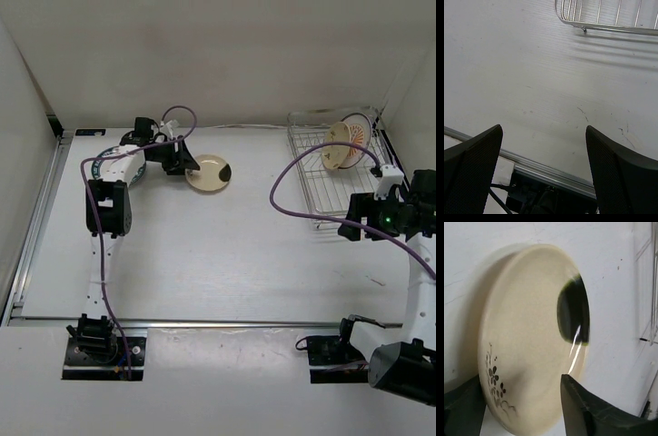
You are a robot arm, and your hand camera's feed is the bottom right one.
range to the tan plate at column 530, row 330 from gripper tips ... 4 cm
